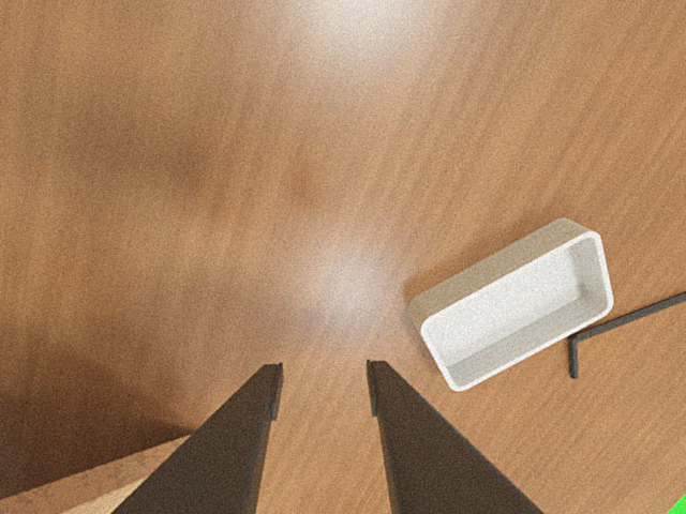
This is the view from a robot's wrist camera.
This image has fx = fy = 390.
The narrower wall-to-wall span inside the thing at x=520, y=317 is 4.4 centimetres.
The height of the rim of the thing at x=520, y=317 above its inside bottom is 1.5 centimetres.
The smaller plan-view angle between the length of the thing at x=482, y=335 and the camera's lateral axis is 28 degrees.
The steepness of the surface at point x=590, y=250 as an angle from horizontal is 90 degrees.
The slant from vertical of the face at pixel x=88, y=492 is 0 degrees.
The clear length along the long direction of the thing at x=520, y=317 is 8.0 centimetres.
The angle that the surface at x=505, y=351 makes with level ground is 90 degrees.
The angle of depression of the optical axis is 63 degrees.
